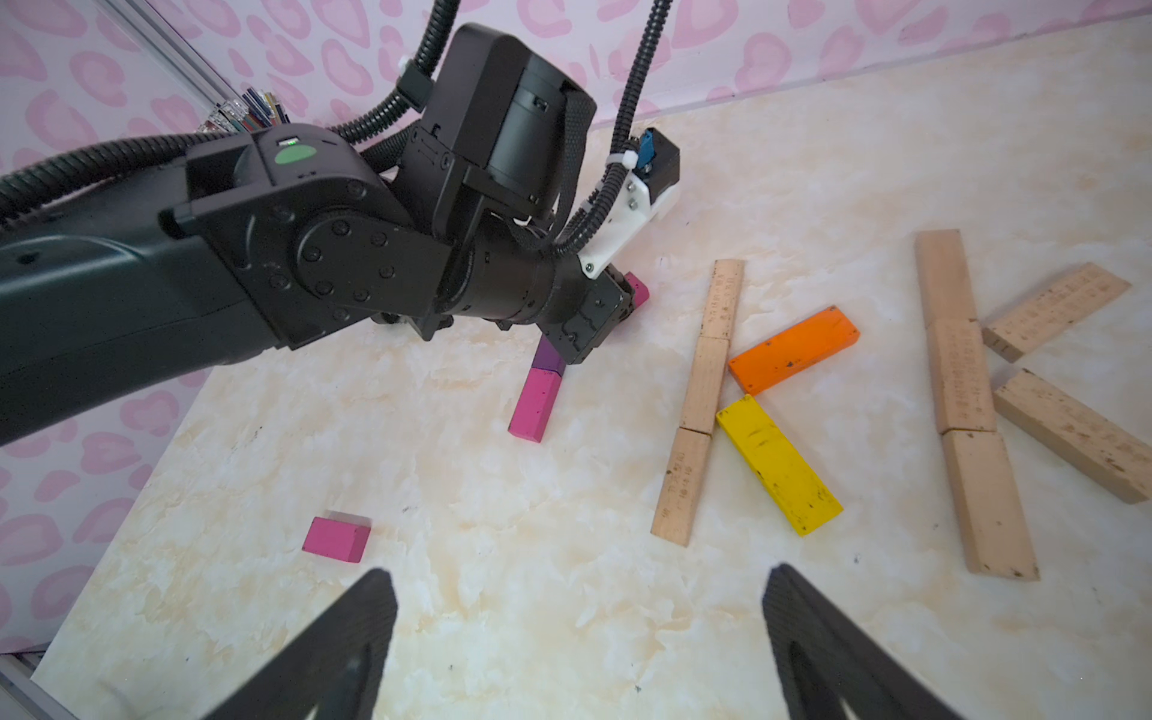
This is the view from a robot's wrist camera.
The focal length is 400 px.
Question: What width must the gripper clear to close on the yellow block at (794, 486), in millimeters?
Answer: 30 mm

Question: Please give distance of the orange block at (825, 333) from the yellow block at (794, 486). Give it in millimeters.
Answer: 112 mm

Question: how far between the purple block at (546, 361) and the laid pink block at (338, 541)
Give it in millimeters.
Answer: 244 mm

